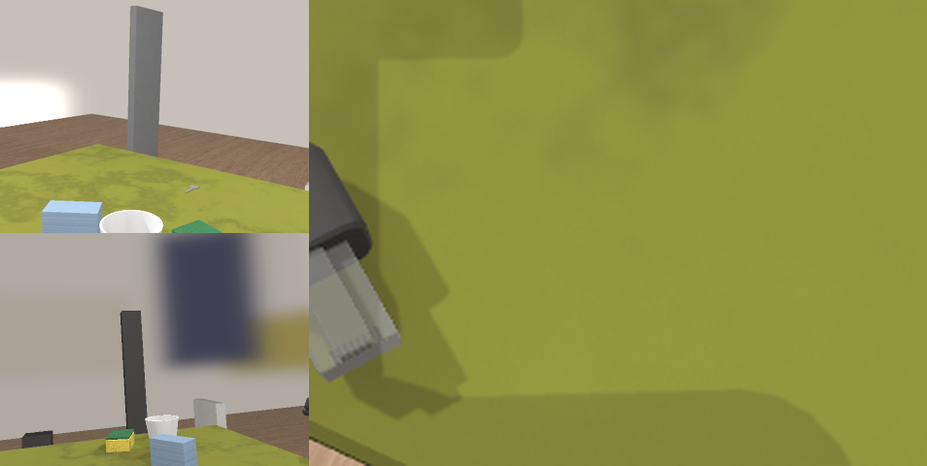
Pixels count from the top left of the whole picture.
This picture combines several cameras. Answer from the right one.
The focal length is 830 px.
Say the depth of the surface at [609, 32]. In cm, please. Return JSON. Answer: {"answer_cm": 14.3}
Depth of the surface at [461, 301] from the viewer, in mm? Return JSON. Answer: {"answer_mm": 123}
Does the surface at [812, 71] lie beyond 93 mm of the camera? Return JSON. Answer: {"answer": true}
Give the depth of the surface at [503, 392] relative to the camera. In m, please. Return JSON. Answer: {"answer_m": 0.119}
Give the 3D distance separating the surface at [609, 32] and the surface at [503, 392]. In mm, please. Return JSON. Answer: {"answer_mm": 63}
